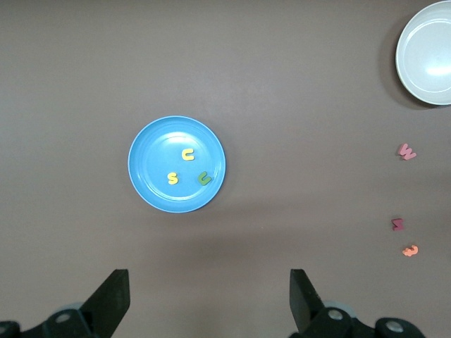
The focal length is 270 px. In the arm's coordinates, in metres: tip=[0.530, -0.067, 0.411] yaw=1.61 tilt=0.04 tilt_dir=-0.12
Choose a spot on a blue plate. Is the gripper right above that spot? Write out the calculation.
Blue plate: pixel (176, 155)
Spot straight below the gripper: (224, 177)
Offset right in the image ≈ -0.099 m
Offset up in the image ≈ 0.045 m
Image right, in the arm's axes = (cos(yaw), sin(yaw)) = (cos(1.61), sin(1.61)) = (-0.039, 0.999)
Image up, in the arm's axes = (-sin(yaw), cos(yaw)) = (-0.999, -0.039)
Move = offset right × image right + offset up × image up = -0.099 × (-0.039, 0.999) + 0.045 × (-0.999, -0.039) = (-0.041, -0.101) m
New position = tip + move = (0.530, -0.067) + (-0.041, -0.101) = (0.489, -0.168) m
Length of the move = √((-0.041)² + (-0.101)²) = 0.109 m
Lined up (within 0.02 m)? 0.109 ≥ 0.02, so no
